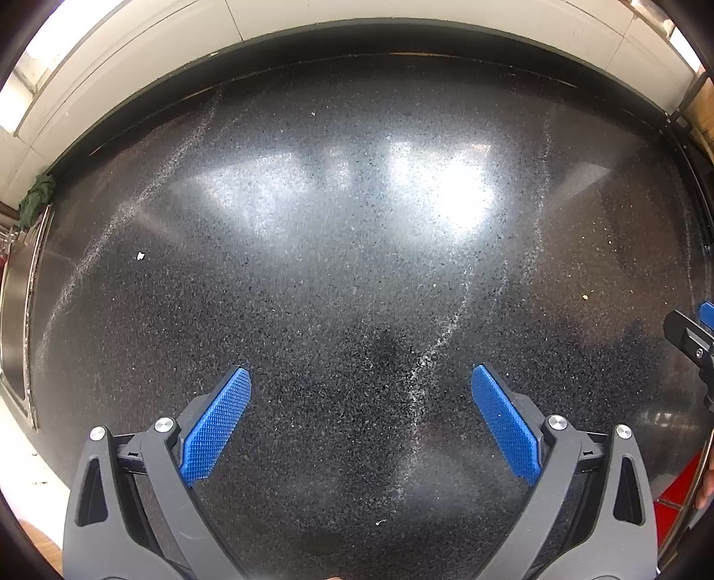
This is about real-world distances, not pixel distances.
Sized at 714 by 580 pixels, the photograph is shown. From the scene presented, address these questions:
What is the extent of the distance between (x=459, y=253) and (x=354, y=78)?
0.200 meters

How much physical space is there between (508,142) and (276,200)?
195 millimetres

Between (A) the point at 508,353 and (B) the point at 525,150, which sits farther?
(B) the point at 525,150

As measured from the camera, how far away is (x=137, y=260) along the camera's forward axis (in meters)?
0.183

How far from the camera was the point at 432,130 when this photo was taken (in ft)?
0.615

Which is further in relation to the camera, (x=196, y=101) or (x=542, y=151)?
(x=196, y=101)

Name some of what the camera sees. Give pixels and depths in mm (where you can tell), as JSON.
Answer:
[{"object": "small white scrap", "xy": [141, 255], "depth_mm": 183}, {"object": "black speckled countertop", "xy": [357, 276], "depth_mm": 167}, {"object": "white tiled wall", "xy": [357, 12]}, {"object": "green cloth", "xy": [38, 198]}, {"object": "tiny tan crumb", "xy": [585, 297], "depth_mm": 151}]

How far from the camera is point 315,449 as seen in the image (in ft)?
0.481

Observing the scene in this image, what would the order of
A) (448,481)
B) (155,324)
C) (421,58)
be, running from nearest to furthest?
(448,481), (155,324), (421,58)

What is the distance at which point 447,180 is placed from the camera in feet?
0.580

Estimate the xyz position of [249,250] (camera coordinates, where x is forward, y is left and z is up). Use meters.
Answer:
(0.176, 0.074, 0.028)

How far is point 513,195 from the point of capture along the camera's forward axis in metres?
0.171

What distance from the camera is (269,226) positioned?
17.8 centimetres

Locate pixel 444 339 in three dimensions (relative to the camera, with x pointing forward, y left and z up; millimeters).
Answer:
(156, -51, -29)

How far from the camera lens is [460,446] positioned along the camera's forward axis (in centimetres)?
14.1

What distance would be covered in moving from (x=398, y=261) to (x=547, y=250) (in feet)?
0.367

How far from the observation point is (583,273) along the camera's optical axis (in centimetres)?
15.5

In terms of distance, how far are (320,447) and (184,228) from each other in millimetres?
191
